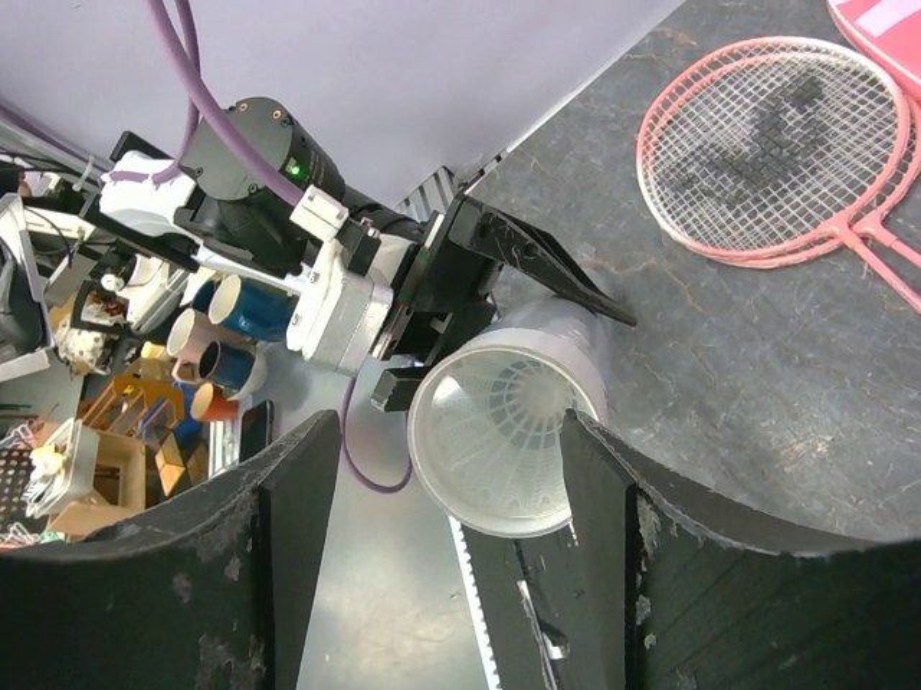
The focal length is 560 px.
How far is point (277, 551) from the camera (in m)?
0.10
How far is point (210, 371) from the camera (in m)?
0.87
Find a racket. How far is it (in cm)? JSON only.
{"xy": [779, 135], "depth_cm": 48.5}
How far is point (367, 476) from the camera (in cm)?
68.7
